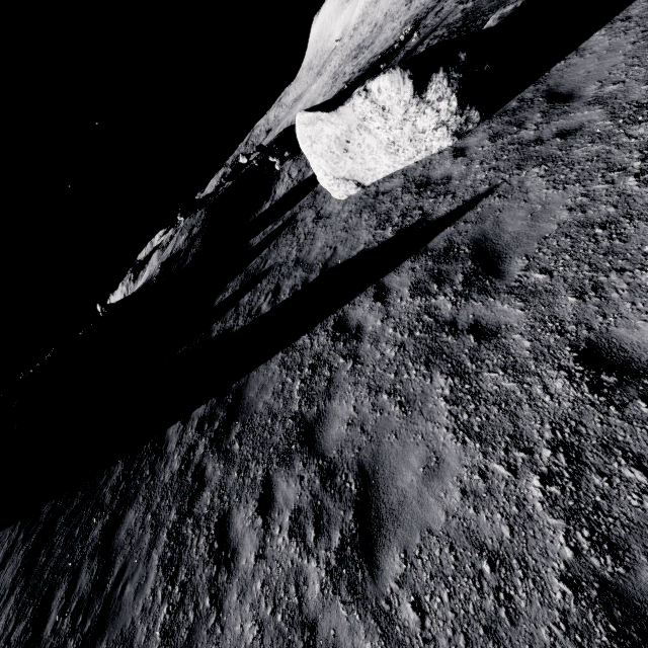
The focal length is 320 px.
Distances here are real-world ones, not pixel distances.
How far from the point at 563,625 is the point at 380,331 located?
13.0ft

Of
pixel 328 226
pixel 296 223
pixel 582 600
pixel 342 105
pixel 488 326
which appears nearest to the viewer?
pixel 582 600

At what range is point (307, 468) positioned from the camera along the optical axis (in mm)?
4969

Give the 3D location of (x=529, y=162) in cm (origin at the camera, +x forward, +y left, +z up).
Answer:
(574, -363, 286)

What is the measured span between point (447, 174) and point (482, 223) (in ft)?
7.72

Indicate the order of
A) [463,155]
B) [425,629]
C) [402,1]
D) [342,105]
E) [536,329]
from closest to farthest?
[425,629] < [536,329] < [463,155] < [342,105] < [402,1]

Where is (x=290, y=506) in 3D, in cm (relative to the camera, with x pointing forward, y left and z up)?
(476, 50, -269)

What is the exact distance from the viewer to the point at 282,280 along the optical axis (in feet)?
32.1

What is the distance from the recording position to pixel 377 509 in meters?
3.90

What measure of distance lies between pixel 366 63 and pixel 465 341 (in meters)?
41.7

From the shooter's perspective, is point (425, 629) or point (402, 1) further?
point (402, 1)

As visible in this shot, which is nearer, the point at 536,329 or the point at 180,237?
the point at 536,329

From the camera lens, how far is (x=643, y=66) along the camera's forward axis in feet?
17.4

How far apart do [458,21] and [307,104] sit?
221 ft

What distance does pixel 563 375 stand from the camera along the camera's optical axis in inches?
135

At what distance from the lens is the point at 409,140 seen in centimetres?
822

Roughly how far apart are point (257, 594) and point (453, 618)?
104 inches

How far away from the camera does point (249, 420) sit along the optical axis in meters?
6.61

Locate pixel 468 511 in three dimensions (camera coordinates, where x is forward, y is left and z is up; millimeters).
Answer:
(3281, -1461, -1902)

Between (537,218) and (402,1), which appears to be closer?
(537,218)

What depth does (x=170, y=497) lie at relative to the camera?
6793mm

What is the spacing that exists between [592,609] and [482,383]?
2085 millimetres

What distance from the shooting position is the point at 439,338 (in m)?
4.76
